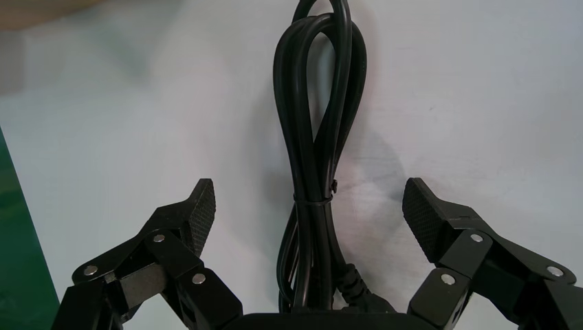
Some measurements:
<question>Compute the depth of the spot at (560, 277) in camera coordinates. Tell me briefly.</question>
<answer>About 8.7cm from the camera.</answer>
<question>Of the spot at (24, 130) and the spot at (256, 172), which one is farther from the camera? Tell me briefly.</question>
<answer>It's the spot at (24, 130).</answer>
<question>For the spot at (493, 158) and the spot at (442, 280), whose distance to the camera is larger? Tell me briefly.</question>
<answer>I think the spot at (493, 158).</answer>
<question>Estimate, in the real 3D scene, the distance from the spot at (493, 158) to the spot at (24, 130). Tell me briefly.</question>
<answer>The distance is about 35.7cm.</answer>
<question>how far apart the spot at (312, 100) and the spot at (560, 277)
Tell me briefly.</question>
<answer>Roughly 12.6cm.</answer>
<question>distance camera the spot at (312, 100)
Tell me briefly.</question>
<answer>Its depth is about 16.7cm.</answer>
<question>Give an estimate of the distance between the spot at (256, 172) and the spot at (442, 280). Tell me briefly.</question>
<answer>That's roughly 13.4cm.</answer>
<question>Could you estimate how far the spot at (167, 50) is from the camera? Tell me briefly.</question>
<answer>Roughly 19.4cm.</answer>
